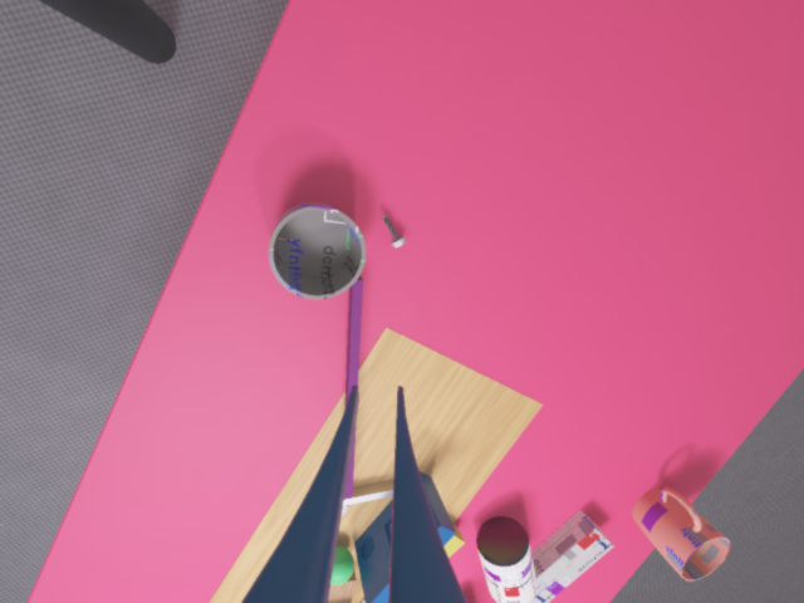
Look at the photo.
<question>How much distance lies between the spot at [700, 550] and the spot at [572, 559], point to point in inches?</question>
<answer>8.6</answer>
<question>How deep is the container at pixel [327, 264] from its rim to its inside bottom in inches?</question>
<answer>1.7</answer>
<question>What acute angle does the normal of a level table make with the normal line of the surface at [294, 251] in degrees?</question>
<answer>0</answer>
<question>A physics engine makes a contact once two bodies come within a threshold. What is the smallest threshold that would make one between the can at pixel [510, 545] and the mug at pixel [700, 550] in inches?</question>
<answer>8.3</answer>
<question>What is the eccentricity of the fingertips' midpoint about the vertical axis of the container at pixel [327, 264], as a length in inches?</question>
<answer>0.3</answer>
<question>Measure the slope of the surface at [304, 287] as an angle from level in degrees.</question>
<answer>86</answer>
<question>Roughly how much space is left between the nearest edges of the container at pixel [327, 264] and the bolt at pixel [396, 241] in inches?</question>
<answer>1.2</answer>
